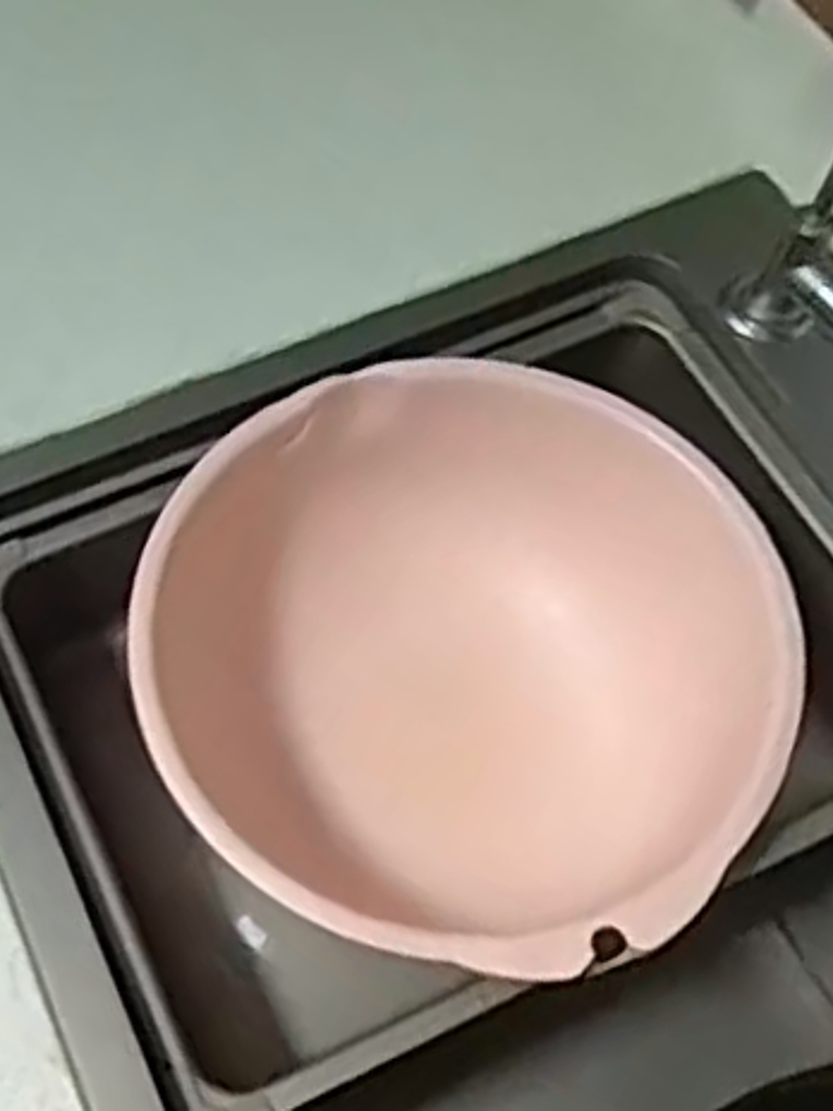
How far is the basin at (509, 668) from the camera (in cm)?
57.4
